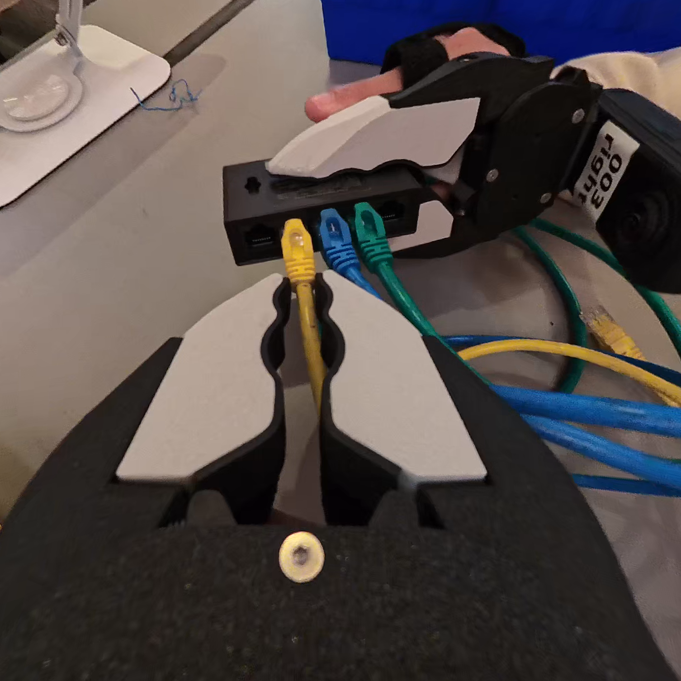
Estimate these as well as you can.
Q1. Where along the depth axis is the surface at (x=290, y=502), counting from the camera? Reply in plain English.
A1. The surface at (x=290, y=502) appears at a camera distance of 0.208m.

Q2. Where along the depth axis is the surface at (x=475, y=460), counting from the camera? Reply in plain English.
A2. The surface at (x=475, y=460) appears at a camera distance of 0.070m.

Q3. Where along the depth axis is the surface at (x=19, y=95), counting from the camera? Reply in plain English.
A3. The surface at (x=19, y=95) appears at a camera distance of 0.302m.

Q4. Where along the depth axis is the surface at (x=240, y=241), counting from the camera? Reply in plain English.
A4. The surface at (x=240, y=241) appears at a camera distance of 0.148m.

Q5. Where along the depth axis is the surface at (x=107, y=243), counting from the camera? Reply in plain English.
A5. The surface at (x=107, y=243) appears at a camera distance of 0.260m.

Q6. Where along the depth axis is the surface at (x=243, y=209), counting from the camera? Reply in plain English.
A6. The surface at (x=243, y=209) appears at a camera distance of 0.144m.

